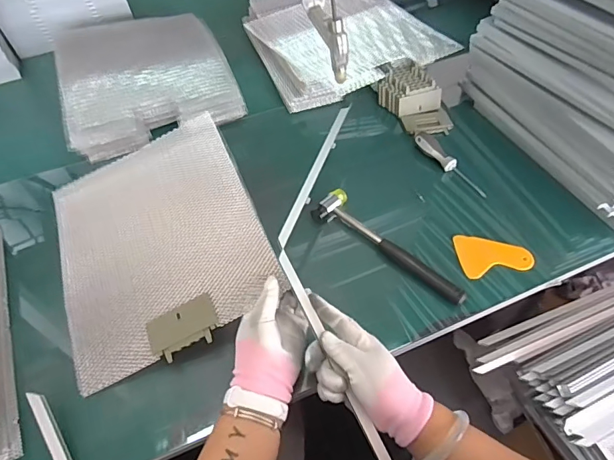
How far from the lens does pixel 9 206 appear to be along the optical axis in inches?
41.14

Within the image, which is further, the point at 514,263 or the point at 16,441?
the point at 514,263

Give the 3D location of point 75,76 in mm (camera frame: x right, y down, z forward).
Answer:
(-399, -264, 736)

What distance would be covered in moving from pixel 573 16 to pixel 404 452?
575 millimetres

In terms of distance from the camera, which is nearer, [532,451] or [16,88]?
[16,88]

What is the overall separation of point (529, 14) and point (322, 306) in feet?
1.65

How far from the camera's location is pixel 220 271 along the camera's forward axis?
0.54 meters

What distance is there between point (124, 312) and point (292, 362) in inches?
9.07

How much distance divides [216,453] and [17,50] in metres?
0.92

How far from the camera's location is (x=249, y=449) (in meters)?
0.42

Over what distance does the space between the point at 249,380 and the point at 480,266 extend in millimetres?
352

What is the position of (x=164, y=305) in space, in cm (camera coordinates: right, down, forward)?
(-17.7, 9.4, 53.4)

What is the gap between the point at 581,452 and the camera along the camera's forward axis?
64.8cm

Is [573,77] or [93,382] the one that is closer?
[93,382]

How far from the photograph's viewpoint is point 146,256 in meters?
0.58

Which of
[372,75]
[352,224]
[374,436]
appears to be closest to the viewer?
[374,436]

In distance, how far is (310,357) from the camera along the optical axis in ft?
1.53

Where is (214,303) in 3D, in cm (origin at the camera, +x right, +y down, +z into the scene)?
(-11.3, 8.9, 52.0)

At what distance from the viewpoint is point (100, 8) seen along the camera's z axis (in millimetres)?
893

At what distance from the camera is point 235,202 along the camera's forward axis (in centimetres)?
57.6

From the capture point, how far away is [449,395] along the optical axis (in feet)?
3.85

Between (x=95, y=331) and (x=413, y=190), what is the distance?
0.71 metres

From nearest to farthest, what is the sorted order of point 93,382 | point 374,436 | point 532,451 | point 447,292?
point 374,436 → point 93,382 → point 447,292 → point 532,451
